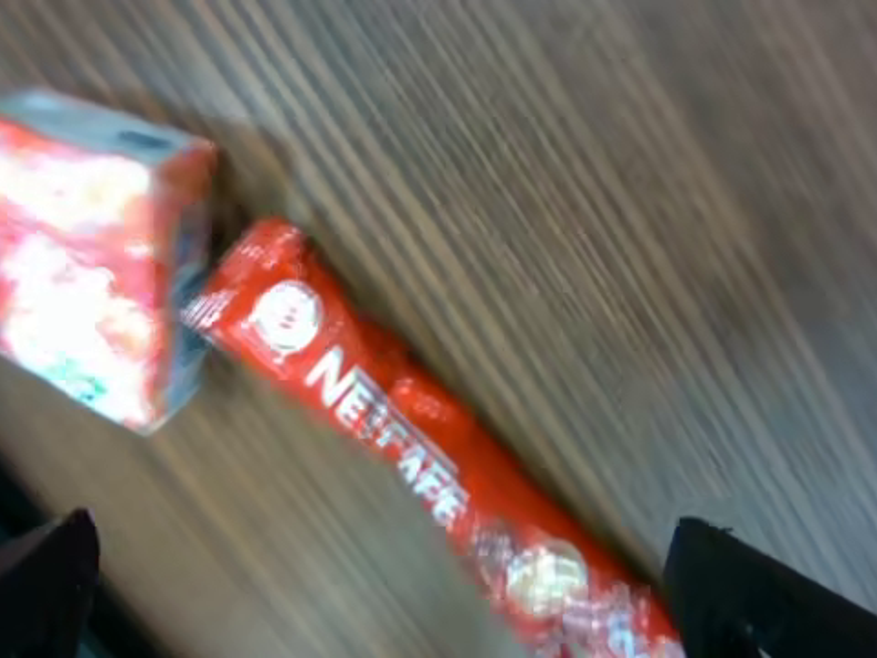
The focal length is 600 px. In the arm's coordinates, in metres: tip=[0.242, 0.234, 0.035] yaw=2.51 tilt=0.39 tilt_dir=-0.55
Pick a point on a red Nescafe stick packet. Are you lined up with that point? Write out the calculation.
Red Nescafe stick packet: pixel (406, 459)
Where the gripper would land: (466, 389)
Error right in the image ≈ -0.009 m
Error up in the image ≈ -0.014 m
Image right, in the arm's axes = (cos(yaw), sin(yaw)) = (cos(2.51), sin(2.51)) = (-0.807, 0.590)
Image up, in the arm's axes = (-sin(yaw), cos(yaw)) = (-0.590, -0.807)
Move = error right × image right + error up × image up = -0.009 × (-0.807, 0.590) + (-0.014) × (-0.590, -0.807) = (0.016, 0.006) m
Goal = tip + move = (0.242, 0.234) + (0.016, 0.006) = (0.258, 0.240) m
Distance to move = √(0.016² + 0.006²) = 0.017 m
Lined up (within 0.02 m)? 0.017 < 0.02, so yes
